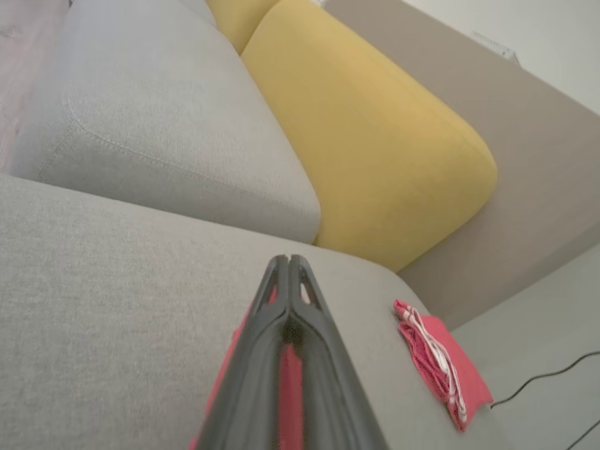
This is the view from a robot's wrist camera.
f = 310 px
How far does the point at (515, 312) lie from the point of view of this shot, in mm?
944 mm
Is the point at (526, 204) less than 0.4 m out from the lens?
nope
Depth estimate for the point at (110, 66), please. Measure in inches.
20.0 in
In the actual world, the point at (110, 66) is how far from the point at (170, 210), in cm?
27.5 cm
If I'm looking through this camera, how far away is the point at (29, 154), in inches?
15.6 in
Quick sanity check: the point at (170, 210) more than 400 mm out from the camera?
yep
